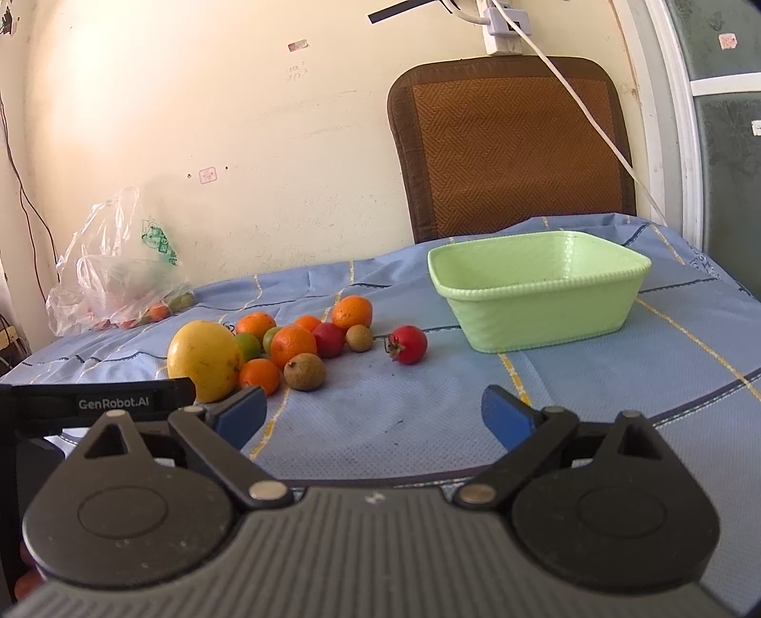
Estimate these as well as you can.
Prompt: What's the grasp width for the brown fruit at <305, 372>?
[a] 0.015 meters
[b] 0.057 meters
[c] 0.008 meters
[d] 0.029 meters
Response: d

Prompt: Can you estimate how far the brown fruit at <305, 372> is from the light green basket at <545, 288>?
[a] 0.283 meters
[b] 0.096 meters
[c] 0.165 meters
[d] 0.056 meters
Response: c

